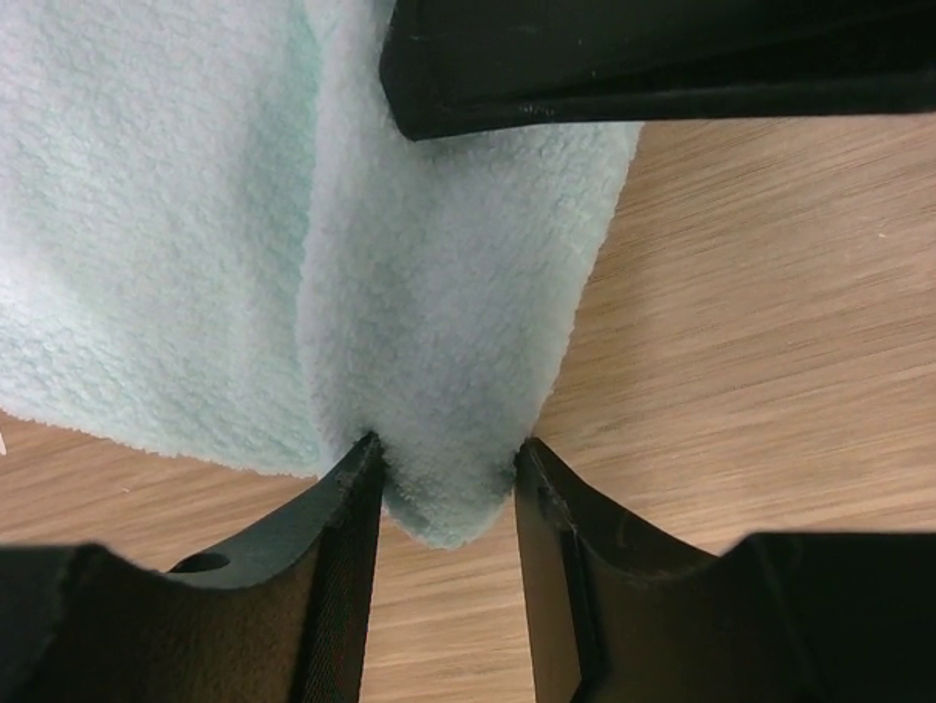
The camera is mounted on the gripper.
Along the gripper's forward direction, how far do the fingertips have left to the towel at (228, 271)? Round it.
Roughly 1 centimeter ahead of the tips.
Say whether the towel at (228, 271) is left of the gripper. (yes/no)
yes
